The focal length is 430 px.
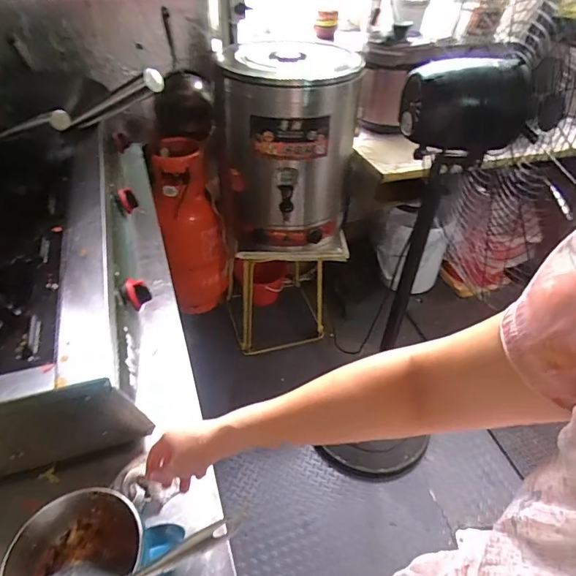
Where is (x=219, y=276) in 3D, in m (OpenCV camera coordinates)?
(-0.255, -0.042, 1.600)

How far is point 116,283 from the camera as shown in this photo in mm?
689

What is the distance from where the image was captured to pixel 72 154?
87.3 centimetres

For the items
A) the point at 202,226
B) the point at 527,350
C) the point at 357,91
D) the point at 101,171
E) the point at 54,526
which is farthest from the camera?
the point at 202,226

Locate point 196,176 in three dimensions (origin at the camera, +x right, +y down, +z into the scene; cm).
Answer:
(-30.2, -36.7, 141.0)

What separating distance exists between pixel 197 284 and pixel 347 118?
0.804 meters

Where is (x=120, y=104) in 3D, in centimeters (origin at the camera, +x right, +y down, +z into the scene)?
(-24.9, -27.2, 63.8)

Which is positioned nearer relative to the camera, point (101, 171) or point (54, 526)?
point (54, 526)

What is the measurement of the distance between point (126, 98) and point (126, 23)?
0.854 metres

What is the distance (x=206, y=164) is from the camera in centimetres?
155.8

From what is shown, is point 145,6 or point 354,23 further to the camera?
point 354,23

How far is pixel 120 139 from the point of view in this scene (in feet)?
3.626

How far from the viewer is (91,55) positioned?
1304 mm

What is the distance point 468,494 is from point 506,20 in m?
1.772

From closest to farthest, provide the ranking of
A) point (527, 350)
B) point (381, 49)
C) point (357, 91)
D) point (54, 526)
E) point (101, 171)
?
point (527, 350)
point (54, 526)
point (101, 171)
point (357, 91)
point (381, 49)

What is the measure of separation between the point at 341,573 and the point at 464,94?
45.13 inches

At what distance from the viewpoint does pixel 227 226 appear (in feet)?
4.758

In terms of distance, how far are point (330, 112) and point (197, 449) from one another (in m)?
0.981

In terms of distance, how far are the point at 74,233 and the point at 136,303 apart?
157 mm

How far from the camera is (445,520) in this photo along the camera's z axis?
120.8 cm

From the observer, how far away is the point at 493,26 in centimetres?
170.8

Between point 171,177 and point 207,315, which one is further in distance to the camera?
point 207,315

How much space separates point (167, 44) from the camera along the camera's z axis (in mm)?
1345
